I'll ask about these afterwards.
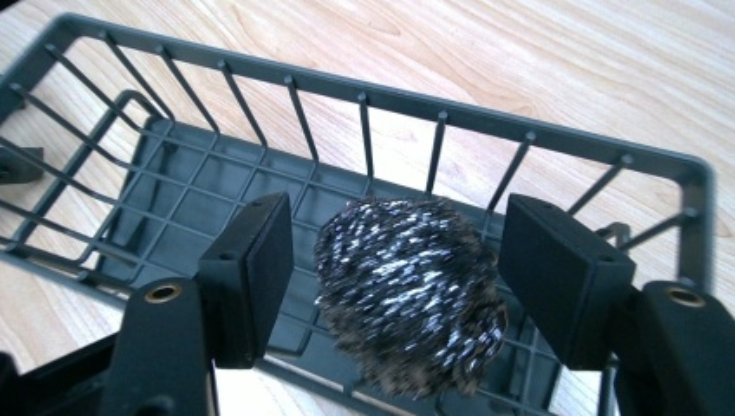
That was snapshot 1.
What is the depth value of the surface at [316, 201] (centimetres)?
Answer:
Close to 18.5cm.
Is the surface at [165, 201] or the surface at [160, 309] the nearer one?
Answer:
Should be the surface at [160, 309].
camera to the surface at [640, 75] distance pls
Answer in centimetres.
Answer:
It's roughly 24.1cm from the lens.
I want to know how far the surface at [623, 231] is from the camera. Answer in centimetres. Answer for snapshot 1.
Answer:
I'd estimate 12.7cm.
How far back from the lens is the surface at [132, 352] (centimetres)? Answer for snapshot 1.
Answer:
Somewhere near 5.3cm.
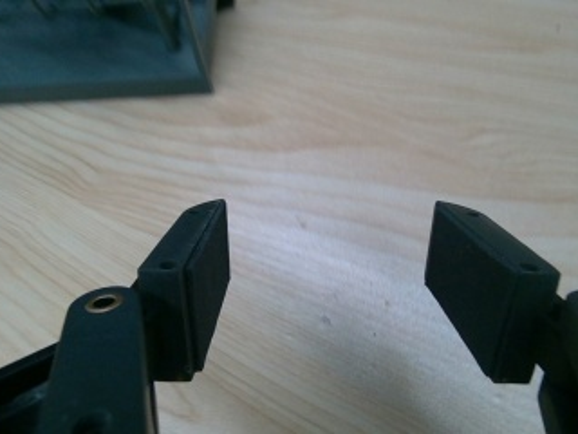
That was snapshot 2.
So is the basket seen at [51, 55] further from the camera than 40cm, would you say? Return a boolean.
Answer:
false
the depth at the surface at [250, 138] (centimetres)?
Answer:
I'd say 19.4cm.
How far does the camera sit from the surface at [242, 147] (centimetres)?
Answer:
It's roughly 19.2cm from the lens.
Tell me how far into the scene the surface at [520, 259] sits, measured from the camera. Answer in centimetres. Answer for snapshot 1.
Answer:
Looks like 9.2cm.
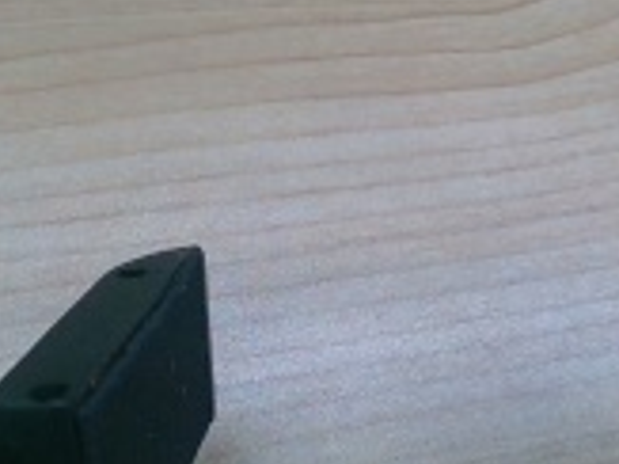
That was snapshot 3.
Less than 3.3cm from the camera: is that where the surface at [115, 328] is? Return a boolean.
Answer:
false
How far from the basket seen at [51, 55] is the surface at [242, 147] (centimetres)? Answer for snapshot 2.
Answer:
Looks like 13.4cm.
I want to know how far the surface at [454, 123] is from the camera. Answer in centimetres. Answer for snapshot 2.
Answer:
It's 18.3cm away.
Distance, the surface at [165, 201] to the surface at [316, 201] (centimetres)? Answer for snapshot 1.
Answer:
Roughly 7.8cm in a straight line.
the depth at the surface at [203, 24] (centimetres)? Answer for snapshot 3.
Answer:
The depth is 15.8cm.
